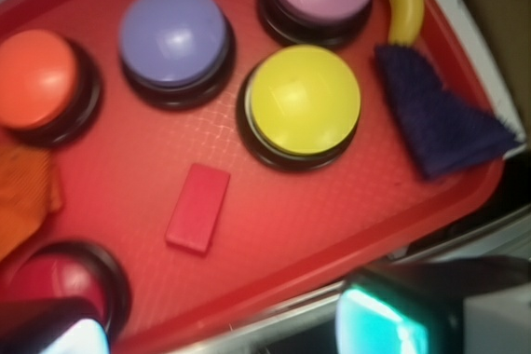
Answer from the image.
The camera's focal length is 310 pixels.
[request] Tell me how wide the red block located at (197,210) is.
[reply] 29 mm, roughly.
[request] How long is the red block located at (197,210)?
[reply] Looks like 59 mm.
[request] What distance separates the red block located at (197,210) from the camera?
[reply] It's roughly 210 mm from the lens.
